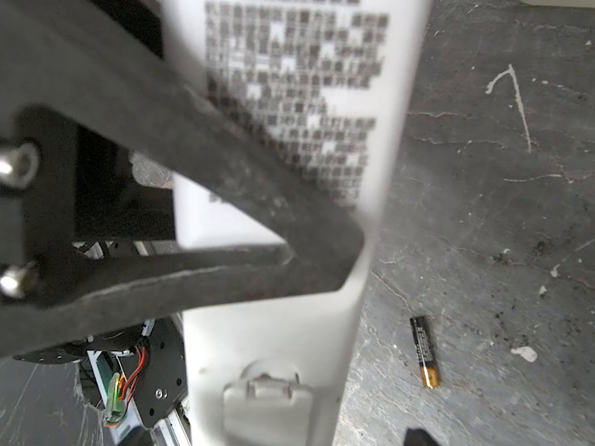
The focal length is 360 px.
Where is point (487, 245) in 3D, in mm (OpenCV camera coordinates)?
(130, 15, 258)

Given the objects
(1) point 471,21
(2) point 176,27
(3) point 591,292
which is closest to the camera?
(2) point 176,27

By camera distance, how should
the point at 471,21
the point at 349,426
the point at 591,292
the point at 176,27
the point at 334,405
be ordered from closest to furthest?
the point at 176,27 → the point at 334,405 → the point at 591,292 → the point at 349,426 → the point at 471,21

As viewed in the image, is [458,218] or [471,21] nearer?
[458,218]

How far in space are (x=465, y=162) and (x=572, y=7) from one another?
0.419 feet

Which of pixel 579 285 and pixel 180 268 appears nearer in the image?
pixel 180 268

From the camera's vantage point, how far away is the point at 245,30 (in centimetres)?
6.2

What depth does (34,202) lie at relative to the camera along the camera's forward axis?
5.8 cm

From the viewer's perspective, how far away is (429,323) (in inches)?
10.22

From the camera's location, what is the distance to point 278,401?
0.099 meters

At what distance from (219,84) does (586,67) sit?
301 millimetres

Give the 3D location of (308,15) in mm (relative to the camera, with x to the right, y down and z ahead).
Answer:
(2, -32, 62)

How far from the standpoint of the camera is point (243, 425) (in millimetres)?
102

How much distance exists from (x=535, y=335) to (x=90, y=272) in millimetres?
254

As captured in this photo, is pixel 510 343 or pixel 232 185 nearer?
pixel 232 185

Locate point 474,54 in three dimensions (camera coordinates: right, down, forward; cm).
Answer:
(14.0, -12.6, 30.4)

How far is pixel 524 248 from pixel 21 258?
0.273m

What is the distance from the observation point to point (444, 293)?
0.261 metres

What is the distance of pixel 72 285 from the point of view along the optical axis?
0.069 meters

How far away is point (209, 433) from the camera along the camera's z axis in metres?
0.105

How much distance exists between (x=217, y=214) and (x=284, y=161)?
0.057 ft

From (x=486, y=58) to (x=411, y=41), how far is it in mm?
281

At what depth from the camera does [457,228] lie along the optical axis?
10.63 inches
